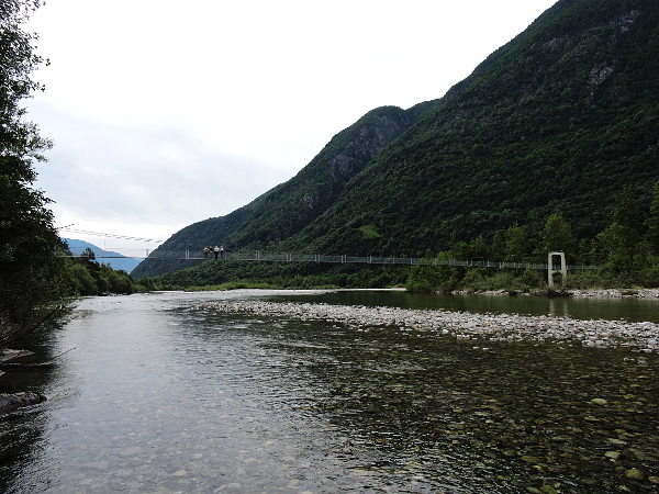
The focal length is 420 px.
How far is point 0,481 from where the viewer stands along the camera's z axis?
546 cm

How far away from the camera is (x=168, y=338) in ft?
66.4

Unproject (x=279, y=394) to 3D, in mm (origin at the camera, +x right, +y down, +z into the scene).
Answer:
(-1172, 3463, 9750)

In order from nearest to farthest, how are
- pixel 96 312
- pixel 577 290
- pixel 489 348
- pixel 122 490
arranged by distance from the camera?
1. pixel 122 490
2. pixel 489 348
3. pixel 96 312
4. pixel 577 290

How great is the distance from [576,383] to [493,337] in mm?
7722

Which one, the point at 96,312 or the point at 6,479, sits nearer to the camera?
the point at 6,479

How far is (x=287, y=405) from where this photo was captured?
29.1ft

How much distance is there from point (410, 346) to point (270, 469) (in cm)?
1069

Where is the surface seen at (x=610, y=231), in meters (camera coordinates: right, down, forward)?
(47.48, -2.69, 70.38)

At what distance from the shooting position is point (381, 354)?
14.4 m

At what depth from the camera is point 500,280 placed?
238 ft

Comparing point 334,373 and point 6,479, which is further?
point 334,373

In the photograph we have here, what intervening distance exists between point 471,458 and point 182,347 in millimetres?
13983

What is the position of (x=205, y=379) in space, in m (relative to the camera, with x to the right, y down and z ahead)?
(-3.40, 3.64, 11.44)

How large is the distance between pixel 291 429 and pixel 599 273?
7367 centimetres

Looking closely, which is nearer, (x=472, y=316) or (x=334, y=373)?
(x=334, y=373)

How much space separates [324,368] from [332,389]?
2424 millimetres

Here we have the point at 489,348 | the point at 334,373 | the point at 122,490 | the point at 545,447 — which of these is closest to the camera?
the point at 122,490

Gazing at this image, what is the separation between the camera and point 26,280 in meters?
12.2

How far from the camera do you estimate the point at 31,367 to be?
13656mm

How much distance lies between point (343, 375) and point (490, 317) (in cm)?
1673

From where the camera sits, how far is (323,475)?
5.54 metres

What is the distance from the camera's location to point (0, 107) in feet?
46.4
